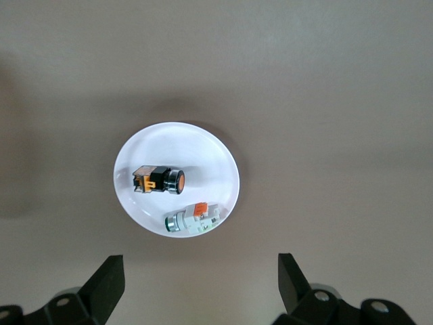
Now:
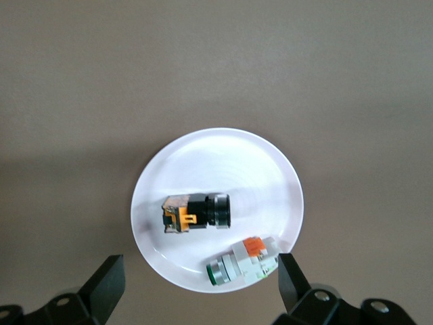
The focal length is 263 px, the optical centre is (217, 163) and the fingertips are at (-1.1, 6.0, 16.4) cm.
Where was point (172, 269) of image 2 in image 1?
[144, 217]
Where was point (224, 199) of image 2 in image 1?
[176, 173]
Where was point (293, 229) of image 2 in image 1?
[232, 201]
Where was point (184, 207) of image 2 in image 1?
[147, 176]
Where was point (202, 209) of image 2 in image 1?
[159, 179]
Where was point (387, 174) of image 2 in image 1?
[315, 169]
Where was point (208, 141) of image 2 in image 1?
[172, 130]
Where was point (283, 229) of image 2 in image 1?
[226, 200]
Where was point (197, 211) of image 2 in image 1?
[155, 180]
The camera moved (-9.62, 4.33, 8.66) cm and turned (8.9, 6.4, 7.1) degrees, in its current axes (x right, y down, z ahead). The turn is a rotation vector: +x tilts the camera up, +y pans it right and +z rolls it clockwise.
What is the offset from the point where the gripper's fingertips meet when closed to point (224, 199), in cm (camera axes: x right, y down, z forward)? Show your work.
In image 1: (176, 173)
Lens distortion: small
With the camera's turn undone = (176, 173) rotated by (-8.9, -6.4, -7.1) degrees = (148, 222)
Disparity in x = 148 - 224 = -76 px
Pixels from centre = 148 - 217 = -69 px
Depth = (focal length × move right - pixels from centre × move ahead) / disparity = (263 × (-9.62) - (-69) × 8.66) / (-76) = (-2530.06 - (-597.54)) / (-76) = -1932.52 / (-76) = 25.4 cm
Right of the camera = (x - centre x) × depth / focal length = (224 - 217) × 25.4 / 263 = 0.7 cm
Down from the camera = (y - centre y) × depth / focal length = (199 - 163) × 25.4 / 263 = 3.5 cm
From the fingertips = (right, down, depth) - fingertips = (0.7, 3.5, 25.4) - (-1.1, 6.0, 16.4) = (1.8, -2.5, 9.0) cm
Would the fingertips close on that exact spot? no
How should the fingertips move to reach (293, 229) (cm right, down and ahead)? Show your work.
In image 1: (232, 201)
Lens distortion: small
With the camera's turn undone = (232, 201) rotated by (-8.9, -6.4, -7.1) degrees = (210, 243)
Disparity in x = 210 - 293 = -83 px
Pixels from centre = 210 - 217 = -7 px
Depth = (focal length × move right - pixels from centre × move ahead) / disparity = (263 × (-9.62) - (-7) × 8.66) / (-83) = (-2530.06 - (-60.62)) / (-83) = -2469.44 / (-83) = 29.8 cm
Right of the camera = (x - centre x) × depth / focal length = (293 - 217) × 29.8 / 263 = 8.6 cm
Down from the camera = (y - centre y) × depth / focal length = (229 - 163) × 29.8 / 263 = 7.5 cm
From the fingertips = (right, down, depth) - fingertips = (8.6, 7.5, 29.8) - (-1.1, 6.0, 16.4) = (9.7, 1.5, 13.4) cm
Would the fingertips close on that exact spot? no
